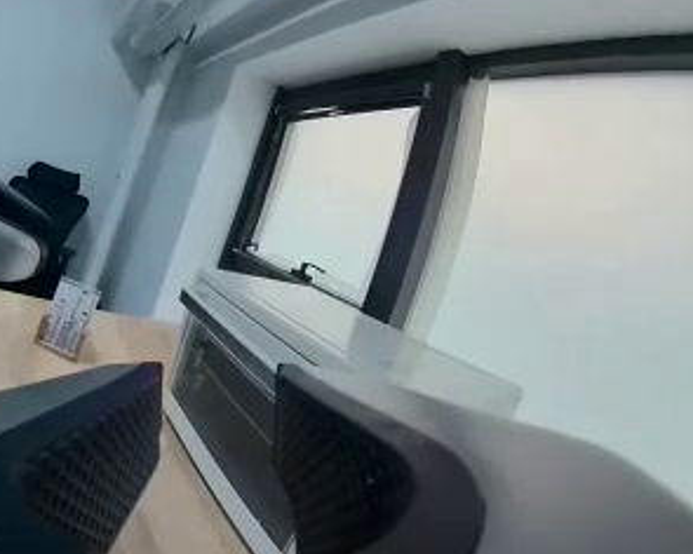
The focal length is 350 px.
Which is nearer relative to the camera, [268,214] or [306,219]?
[306,219]

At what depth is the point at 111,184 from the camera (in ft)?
6.450

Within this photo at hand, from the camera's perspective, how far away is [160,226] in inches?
67.93

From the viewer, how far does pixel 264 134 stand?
171.7 cm

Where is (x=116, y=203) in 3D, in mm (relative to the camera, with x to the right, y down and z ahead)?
(-1391, -415, 1823)

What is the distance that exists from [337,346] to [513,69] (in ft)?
3.325

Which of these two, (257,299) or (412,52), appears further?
(412,52)

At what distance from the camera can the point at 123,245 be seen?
1.997m

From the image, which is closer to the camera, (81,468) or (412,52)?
(81,468)

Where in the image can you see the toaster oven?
(271,372)

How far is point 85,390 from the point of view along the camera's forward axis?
0.069m

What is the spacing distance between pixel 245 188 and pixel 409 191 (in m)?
0.974

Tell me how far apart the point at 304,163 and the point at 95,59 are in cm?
166.8

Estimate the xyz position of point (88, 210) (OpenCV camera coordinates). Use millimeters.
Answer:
(-1684, -387, 1892)

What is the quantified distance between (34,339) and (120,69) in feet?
7.161

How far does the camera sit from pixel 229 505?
419 millimetres

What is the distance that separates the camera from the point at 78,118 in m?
1.676

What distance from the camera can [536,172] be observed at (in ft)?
3.159
